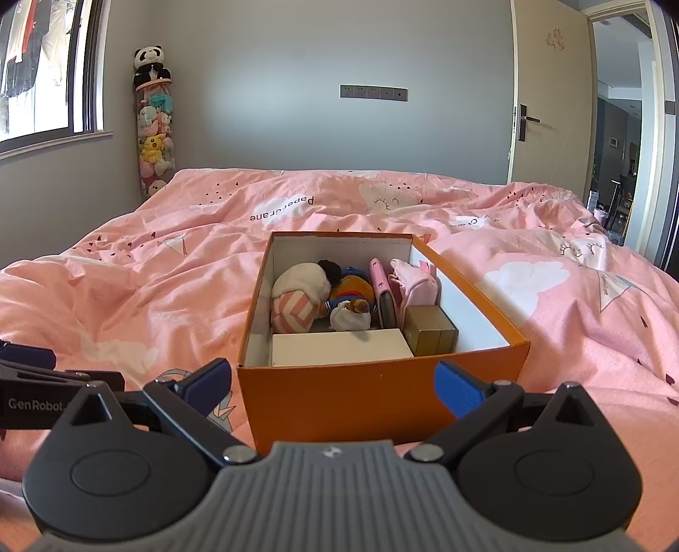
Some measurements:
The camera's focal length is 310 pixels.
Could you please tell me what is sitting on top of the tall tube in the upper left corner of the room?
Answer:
It is a black and white panda plush toy.
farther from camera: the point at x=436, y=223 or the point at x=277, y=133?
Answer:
The point at x=277, y=133
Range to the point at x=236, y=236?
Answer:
Approx. 64.2 cm
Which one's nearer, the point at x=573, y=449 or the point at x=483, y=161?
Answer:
The point at x=573, y=449
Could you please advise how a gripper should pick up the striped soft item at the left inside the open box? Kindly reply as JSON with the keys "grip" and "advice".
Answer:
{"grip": "gentle", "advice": "Close the jaws softly around its body and lift it straight up, clear of the box walls."}
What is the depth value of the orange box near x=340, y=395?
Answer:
Approx. 19.7 cm
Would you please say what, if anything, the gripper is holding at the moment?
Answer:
Nothing; its jaws are empty.
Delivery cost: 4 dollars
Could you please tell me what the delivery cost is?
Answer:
The delivery cost is 4 dollars.
